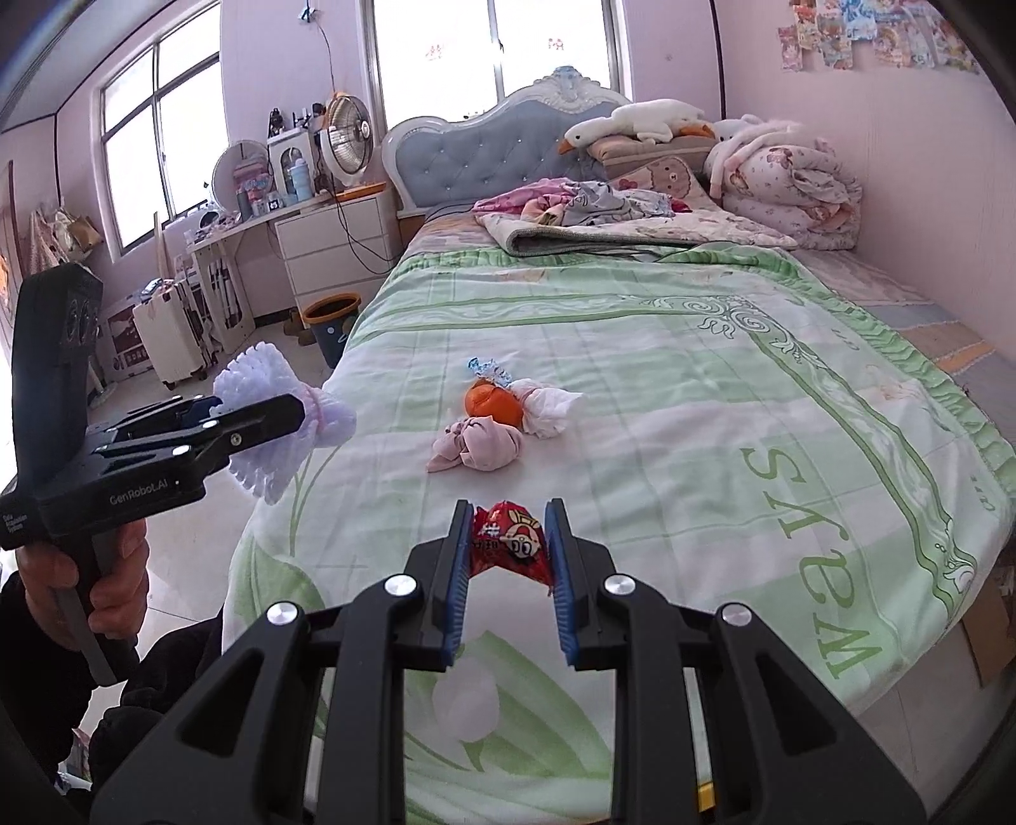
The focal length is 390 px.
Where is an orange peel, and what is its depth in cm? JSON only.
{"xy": [492, 401], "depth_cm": 33.9}
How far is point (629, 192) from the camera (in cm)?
121.4
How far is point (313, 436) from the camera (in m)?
0.186
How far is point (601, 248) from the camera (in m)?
0.838
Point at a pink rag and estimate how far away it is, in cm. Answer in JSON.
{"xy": [480, 444], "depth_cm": 29.3}
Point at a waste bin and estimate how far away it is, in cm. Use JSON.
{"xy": [331, 327], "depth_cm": 149.6}
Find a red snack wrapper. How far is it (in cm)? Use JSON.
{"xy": [508, 540], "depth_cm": 11.1}
